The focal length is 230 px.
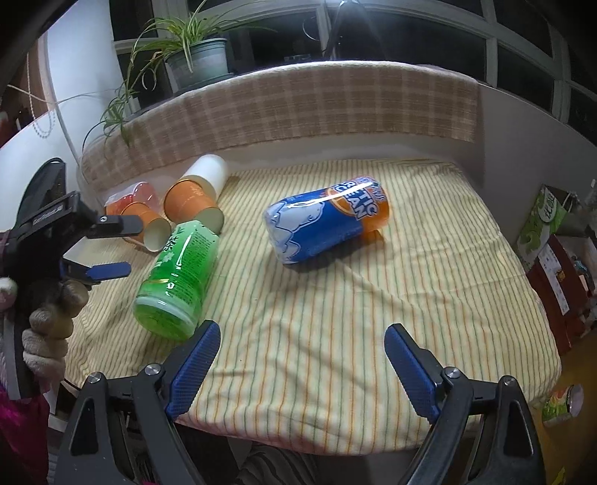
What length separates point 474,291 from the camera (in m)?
0.18

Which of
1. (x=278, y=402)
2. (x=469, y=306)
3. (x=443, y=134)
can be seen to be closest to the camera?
(x=278, y=402)

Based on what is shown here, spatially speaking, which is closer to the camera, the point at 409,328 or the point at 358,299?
the point at 409,328

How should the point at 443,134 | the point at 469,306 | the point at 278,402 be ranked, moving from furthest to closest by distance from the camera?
the point at 443,134
the point at 469,306
the point at 278,402

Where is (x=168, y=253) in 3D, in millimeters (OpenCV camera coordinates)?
(-131, -5, 203)

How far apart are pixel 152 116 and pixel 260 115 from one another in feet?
0.74

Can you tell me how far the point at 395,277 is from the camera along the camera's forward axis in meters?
0.21

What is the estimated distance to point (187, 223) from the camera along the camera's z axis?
23.3cm

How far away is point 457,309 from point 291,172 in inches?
13.26

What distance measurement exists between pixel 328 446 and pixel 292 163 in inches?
16.60

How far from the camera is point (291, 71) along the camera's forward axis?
0.27 meters

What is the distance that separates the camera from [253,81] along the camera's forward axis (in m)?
0.28

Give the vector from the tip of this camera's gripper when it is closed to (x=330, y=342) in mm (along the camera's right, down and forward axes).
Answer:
(24, 35, 55)

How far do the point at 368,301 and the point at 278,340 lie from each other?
0.291 feet

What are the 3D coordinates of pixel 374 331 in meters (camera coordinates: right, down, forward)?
(0.064, 0.063, 0.184)

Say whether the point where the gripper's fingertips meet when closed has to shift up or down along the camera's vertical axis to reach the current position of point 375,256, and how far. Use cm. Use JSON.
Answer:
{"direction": "up", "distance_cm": 3.8}

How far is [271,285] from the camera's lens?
23.3 cm

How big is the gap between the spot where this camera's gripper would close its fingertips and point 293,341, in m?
0.07

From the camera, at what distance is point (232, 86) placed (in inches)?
11.37

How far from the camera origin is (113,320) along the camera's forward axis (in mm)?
223

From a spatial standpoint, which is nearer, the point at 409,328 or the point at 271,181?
the point at 409,328

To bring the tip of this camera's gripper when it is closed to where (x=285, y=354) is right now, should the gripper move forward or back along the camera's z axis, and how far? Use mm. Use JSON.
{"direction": "forward", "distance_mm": 53}

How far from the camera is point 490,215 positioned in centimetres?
25.3

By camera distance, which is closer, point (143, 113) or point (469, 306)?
point (469, 306)

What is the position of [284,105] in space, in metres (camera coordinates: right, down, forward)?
(-0.026, -0.250, 0.316)

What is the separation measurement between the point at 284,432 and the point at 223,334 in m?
0.11

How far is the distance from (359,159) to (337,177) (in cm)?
7.5
